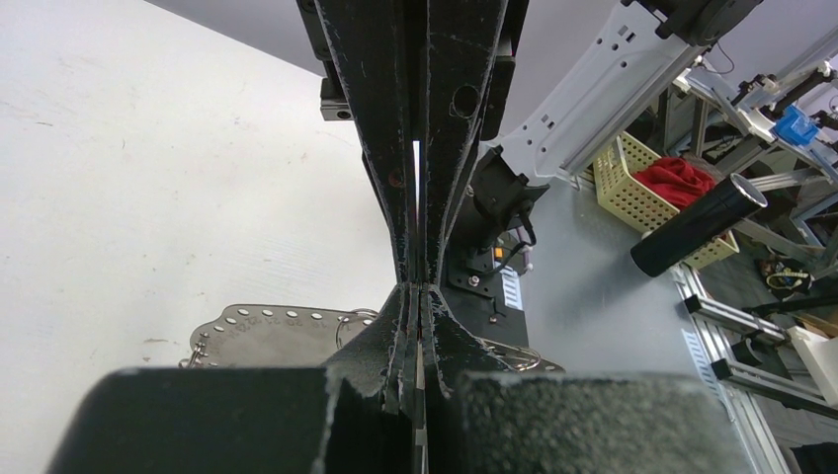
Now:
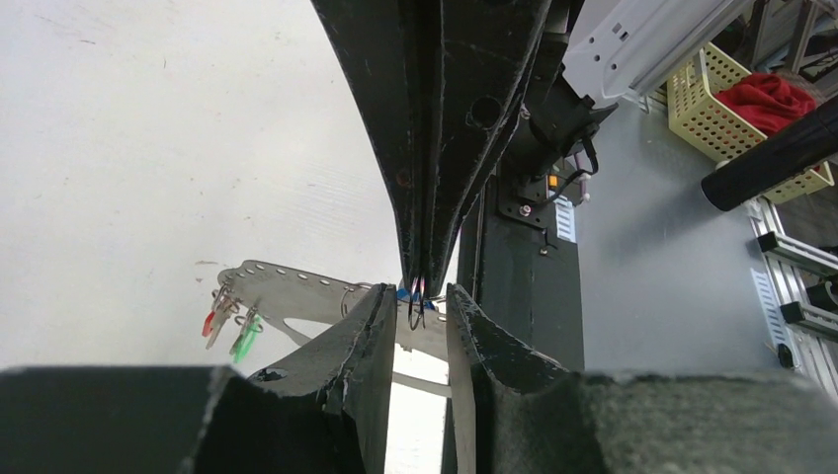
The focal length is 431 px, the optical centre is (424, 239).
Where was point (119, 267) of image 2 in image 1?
[58, 348]
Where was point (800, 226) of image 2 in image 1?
[723, 289]
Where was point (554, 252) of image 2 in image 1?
[503, 320]
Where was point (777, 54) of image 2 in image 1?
[683, 140]
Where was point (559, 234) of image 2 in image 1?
[507, 302]
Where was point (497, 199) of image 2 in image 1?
[447, 271]
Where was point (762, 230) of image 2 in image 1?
[687, 293]
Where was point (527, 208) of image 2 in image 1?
[475, 279]
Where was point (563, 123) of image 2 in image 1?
[501, 197]
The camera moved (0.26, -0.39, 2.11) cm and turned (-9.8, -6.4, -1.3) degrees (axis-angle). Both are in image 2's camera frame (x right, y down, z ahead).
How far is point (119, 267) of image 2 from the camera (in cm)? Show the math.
Match in image 1: (58, 348)
Lens distortion: small
Corrected for the turn = (58, 348) rotated by (9.8, 6.4, 1.3) degrees = (140, 260)
Parallax in x = 140 - 119 = 21 px
Pixels from centre = 140 - 424 = -284 px
Depth = (focal length · move right - pixels from centre · move ahead) / parallax = (431 · 0.26 - (-284) · 2.11) / 21 = (112.06 - (-599.24)) / 21 = 711.3 / 21 = 33.9 cm
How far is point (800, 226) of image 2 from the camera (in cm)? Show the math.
Match in image 1: (723, 289)
Lens distortion: small
Corrected for the turn = (723, 289) rotated by (9.8, 6.4, 1.3) degrees = (798, 224)
Parallax in x = 798 - 800 = -2 px, too small to triangulate
Estimated depth ≈ 262.4 cm
